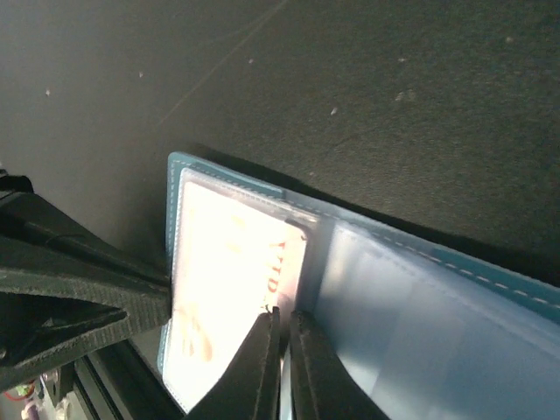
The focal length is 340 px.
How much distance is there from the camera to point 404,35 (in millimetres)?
77

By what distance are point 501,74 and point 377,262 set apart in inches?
1.80

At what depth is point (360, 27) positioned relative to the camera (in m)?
0.084

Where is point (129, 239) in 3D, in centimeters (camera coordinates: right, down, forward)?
(-7.9, 1.5, 18.2)

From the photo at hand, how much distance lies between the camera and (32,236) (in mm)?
136

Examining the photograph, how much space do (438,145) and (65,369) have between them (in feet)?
0.967

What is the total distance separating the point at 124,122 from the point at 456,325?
0.173 meters

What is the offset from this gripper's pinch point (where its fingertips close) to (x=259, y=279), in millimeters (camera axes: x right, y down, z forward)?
(-8, -13, 5)

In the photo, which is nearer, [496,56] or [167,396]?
[496,56]

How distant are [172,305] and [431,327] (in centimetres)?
9.8

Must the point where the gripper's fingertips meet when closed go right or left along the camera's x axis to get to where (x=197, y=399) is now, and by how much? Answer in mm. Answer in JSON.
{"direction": "left", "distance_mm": 33}

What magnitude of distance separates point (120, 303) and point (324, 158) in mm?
93

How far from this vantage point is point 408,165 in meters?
0.078

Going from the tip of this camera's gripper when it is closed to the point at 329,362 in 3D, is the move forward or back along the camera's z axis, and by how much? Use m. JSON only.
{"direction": "back", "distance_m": 0.029}

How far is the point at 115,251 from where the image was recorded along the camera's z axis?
140 mm

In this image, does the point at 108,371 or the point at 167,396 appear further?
the point at 108,371

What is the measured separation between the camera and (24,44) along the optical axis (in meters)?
0.309

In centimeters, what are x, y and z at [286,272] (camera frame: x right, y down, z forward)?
(0.3, 1.7, 9.4)

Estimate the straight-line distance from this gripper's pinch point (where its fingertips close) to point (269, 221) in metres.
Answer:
0.031

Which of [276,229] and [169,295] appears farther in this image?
[169,295]

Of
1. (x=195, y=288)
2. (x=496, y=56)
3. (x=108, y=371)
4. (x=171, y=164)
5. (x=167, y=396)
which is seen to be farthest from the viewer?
(x=108, y=371)

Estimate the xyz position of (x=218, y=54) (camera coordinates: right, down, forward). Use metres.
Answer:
(-0.021, -0.056, 0.122)

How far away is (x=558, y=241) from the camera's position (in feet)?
0.199

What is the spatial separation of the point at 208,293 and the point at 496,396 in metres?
0.084

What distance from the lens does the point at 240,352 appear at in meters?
0.070

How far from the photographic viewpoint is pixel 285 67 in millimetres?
101

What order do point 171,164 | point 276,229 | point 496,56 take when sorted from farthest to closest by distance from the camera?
point 171,164 → point 276,229 → point 496,56
